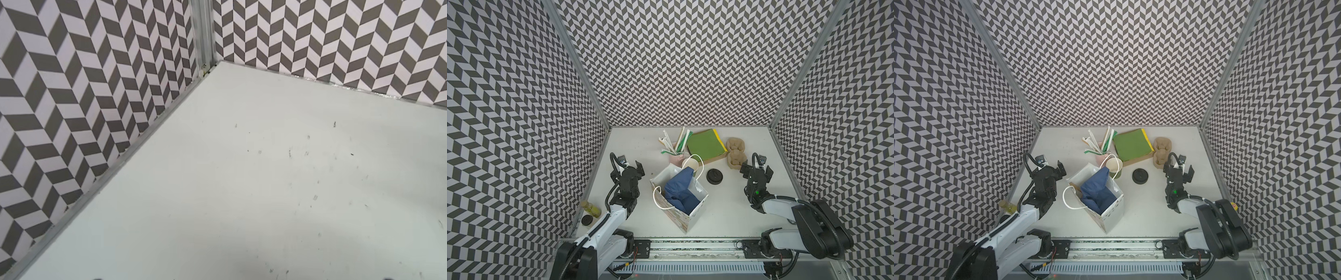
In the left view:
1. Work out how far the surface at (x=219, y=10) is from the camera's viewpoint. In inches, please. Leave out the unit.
19.6
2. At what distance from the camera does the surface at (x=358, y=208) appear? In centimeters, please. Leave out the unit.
30.2
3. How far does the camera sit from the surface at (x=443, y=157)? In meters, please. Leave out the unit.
0.350
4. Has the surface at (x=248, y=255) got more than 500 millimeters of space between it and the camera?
No
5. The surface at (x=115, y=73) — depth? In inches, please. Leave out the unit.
15.1
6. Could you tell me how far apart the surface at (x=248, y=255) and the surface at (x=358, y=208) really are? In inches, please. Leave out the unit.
5.3
